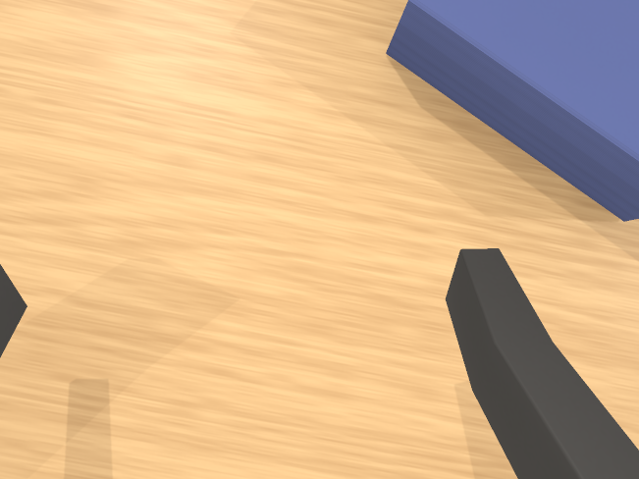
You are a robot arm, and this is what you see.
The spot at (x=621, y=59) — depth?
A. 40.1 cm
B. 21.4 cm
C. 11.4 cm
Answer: C.
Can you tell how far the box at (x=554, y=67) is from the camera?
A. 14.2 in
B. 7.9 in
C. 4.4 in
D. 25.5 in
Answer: C.
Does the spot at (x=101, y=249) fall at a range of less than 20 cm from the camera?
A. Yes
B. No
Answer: A.
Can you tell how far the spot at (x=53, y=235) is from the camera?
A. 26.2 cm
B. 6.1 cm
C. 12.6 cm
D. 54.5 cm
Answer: C.
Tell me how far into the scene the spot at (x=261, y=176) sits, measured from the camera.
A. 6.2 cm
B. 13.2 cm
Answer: B.
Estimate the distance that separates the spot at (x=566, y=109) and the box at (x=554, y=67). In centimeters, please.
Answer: 1.1 cm
